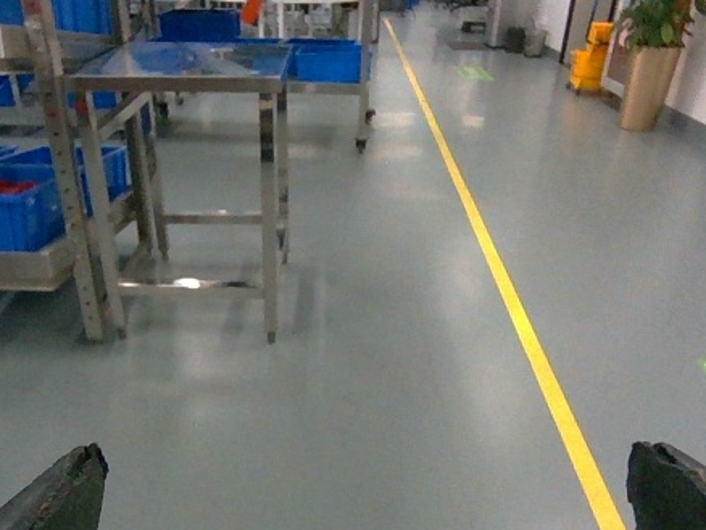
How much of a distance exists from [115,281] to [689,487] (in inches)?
76.36

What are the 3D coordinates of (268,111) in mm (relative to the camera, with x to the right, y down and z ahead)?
(-214, -380, 1656)

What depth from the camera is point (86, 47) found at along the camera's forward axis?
1838mm

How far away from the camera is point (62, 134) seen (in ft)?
5.341

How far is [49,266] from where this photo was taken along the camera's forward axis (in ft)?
5.444

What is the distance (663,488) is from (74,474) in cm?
8.2

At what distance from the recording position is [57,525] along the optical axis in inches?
3.02

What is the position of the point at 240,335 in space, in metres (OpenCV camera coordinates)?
(-0.352, 0.225, 2.009)

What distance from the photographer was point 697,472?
0.093 metres

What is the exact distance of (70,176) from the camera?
1686mm

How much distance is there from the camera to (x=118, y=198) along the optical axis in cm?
232.8

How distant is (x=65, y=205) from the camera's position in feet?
5.641

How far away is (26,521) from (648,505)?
0.284 feet

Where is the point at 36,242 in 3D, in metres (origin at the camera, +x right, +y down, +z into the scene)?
(-0.850, -0.061, 1.696)

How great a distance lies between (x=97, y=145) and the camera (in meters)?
1.704
